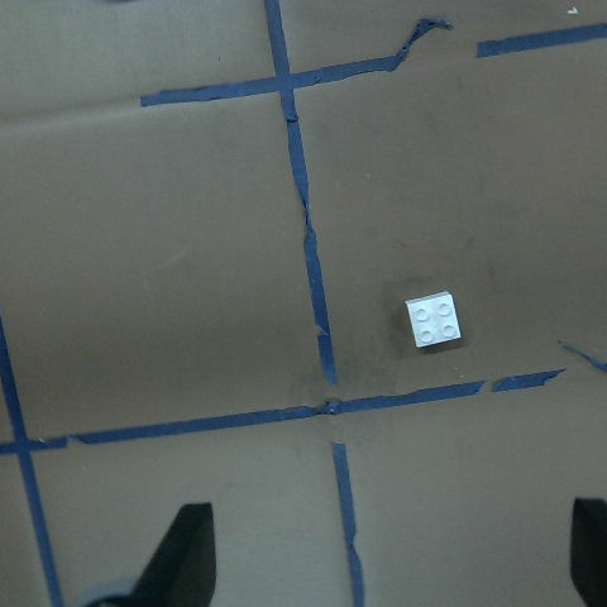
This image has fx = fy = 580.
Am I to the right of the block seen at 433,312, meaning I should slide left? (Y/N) N
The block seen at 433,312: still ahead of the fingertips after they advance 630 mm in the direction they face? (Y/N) N
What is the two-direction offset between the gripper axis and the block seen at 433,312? right: 48 mm, up: 28 mm
